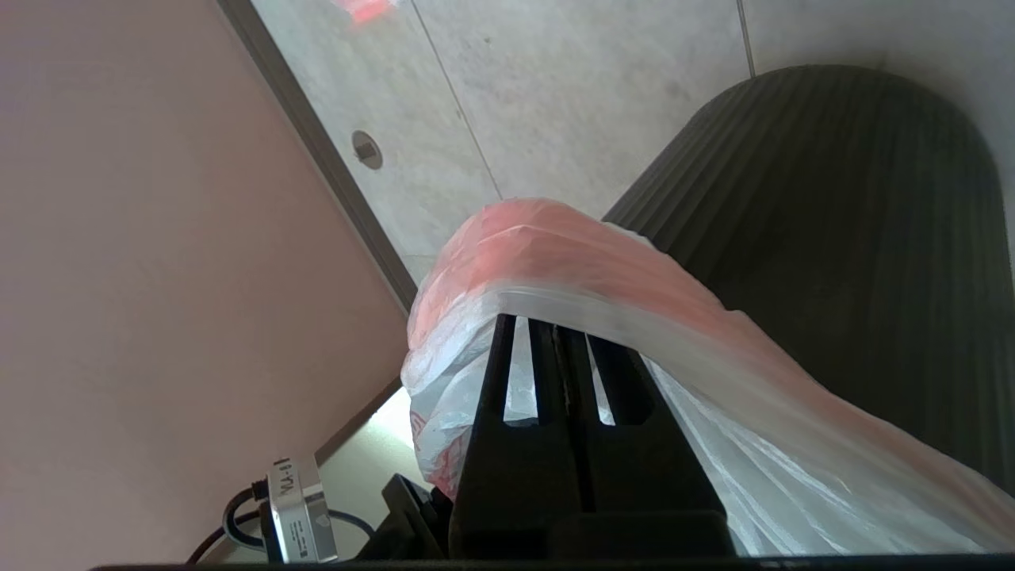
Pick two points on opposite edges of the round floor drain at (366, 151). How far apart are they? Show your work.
Actual size ≈ 5.9 cm
Endpoints: (356, 130), (376, 169)
Size in the image = √((376 − 356)² + (169 − 130)²) = 44 px
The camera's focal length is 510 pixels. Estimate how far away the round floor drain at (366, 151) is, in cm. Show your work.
Distance from the camera = focal length × actual size / size in the image = 510 × 5.9 / 44 = 68.4 cm
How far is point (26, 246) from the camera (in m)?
0.562
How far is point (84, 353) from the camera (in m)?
0.601
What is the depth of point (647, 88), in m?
0.405
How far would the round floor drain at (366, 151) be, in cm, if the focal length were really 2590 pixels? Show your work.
Distance from the camera = focal length × actual size / size in the image = 2590 × 5.9 / 44 = 347.3 cm
